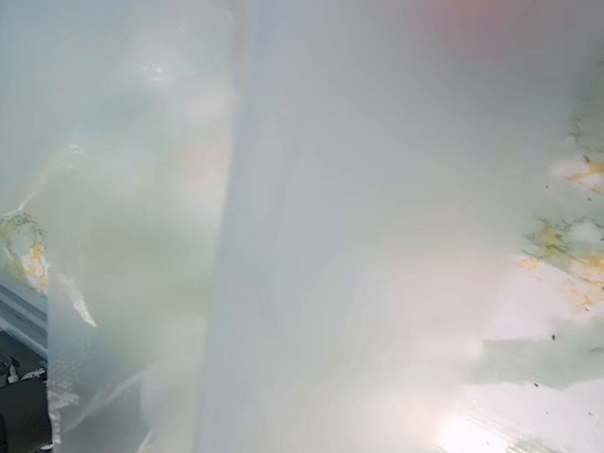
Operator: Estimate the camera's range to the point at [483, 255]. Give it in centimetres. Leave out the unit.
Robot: 27.2
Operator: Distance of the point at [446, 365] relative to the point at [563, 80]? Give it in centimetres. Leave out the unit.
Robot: 15.2
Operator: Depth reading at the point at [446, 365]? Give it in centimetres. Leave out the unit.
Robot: 27.9
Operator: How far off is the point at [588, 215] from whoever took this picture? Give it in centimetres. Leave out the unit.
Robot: 25.5
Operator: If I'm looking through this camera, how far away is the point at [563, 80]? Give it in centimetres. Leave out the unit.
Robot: 25.9
